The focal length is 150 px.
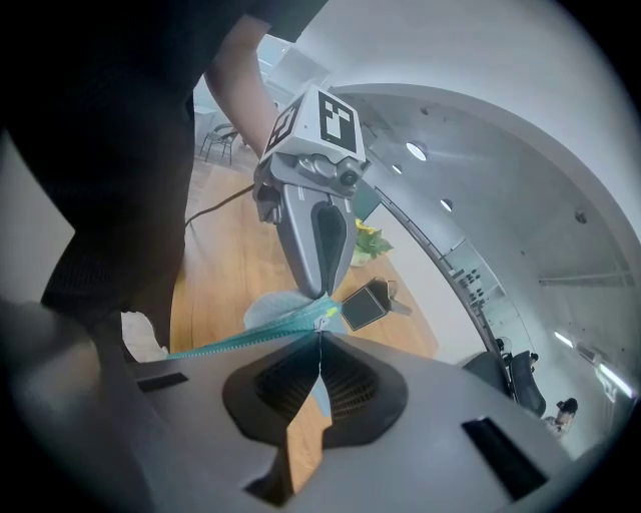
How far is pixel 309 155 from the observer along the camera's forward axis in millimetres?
124

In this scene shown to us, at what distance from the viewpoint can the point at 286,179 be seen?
11.9 cm

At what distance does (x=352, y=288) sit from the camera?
52.0cm

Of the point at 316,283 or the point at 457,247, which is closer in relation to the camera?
the point at 316,283

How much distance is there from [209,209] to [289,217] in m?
0.409

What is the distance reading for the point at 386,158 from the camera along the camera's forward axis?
14.035 feet

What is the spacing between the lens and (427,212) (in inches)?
172.52

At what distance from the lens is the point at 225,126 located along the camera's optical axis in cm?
182.1

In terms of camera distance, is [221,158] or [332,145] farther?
[221,158]

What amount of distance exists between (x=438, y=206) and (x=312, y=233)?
5.599 m

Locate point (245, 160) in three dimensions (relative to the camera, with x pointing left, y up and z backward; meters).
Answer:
(1.451, 1.815, -2.433)

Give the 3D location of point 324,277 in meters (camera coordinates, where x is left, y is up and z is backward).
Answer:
(-0.002, -0.018, -0.131)

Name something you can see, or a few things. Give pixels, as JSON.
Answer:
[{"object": "little silver slider", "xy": [325, 321]}]

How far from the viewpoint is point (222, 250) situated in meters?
0.327

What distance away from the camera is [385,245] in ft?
1.780

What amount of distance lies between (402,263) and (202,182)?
2.265 meters

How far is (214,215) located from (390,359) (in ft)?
1.617

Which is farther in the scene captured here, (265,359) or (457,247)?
(457,247)
